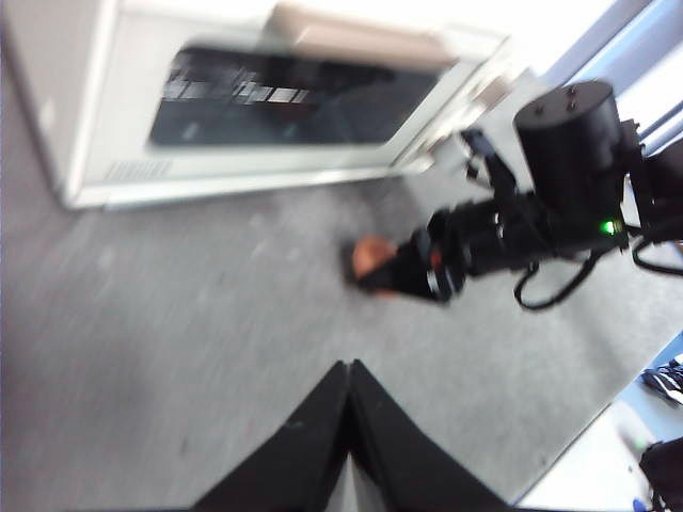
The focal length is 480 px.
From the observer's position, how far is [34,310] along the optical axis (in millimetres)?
297

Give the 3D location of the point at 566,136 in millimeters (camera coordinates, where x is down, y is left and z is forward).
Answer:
(-75, -134, 301)

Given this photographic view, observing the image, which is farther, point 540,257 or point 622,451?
point 622,451

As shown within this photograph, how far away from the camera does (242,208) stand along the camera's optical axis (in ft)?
1.385

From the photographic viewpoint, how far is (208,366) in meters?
0.334

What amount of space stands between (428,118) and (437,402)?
25.7 centimetres

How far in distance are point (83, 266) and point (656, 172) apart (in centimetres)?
37.6

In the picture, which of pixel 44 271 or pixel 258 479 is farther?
pixel 44 271

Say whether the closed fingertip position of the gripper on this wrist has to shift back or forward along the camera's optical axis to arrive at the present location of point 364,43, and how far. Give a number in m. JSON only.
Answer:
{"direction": "forward", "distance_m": 0.150}

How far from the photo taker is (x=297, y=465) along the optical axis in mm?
76

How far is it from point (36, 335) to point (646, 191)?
0.386 metres

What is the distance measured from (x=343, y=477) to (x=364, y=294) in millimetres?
341

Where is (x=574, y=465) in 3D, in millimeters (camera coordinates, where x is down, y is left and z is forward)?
(199, -214, 463)

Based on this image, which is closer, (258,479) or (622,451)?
(258,479)

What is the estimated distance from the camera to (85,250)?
33.3 cm

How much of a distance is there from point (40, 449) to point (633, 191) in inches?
15.18

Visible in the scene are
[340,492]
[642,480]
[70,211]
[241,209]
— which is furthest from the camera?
[642,480]

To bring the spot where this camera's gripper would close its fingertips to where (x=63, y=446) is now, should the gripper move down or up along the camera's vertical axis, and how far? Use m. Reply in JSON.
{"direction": "down", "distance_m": 0.075}

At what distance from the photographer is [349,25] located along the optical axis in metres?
0.273

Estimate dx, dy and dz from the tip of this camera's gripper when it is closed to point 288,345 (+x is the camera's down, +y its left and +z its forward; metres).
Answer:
(0.039, 0.048, 0.251)

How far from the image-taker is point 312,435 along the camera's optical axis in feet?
0.279

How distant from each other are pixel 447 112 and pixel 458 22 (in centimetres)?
11.4

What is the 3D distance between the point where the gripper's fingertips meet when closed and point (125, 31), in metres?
0.200

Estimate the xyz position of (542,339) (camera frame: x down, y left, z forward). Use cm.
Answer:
(9.3, -21.6, 54.4)

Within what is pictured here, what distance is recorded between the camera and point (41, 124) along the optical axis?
12.72 inches

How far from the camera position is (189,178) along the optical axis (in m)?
0.358

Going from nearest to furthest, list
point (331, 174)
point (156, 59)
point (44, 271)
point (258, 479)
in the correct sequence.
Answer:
point (258, 479)
point (156, 59)
point (44, 271)
point (331, 174)
